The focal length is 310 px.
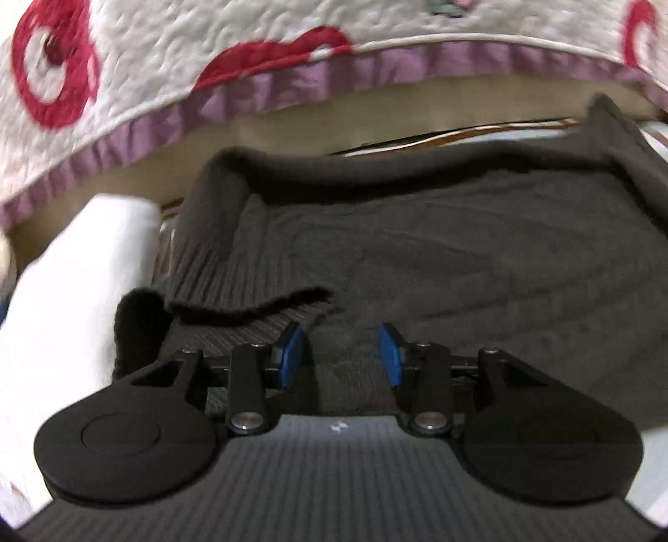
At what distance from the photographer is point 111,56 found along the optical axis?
0.766 feet

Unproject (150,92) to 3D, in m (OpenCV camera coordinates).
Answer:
(-0.203, -0.183, 0.262)

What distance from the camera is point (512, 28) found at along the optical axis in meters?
0.280

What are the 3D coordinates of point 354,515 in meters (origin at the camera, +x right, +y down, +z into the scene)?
(0.003, 0.043, 0.039)

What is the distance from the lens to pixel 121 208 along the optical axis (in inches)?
10.23

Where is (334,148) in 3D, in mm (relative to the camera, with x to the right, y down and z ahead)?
(-3, -151, 404)

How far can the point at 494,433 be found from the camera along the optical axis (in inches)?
2.13

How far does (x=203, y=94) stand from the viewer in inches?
11.81

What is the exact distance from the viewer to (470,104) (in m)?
0.373

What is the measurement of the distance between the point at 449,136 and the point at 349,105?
0.479 feet

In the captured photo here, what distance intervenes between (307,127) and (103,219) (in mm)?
269

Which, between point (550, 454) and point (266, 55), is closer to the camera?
point (550, 454)

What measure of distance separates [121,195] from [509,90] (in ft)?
1.960

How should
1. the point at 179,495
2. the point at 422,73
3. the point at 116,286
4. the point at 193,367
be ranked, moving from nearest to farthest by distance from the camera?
the point at 179,495, the point at 193,367, the point at 116,286, the point at 422,73

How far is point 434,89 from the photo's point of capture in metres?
0.354

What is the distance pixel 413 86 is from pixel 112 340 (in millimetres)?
417

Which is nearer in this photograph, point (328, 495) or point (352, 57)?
point (328, 495)

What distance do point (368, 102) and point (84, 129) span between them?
0.396 meters

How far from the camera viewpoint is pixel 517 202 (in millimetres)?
234

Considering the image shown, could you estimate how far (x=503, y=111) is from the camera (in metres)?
0.381

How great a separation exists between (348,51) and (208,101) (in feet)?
0.566

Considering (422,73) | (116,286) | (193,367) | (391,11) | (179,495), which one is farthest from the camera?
(422,73)
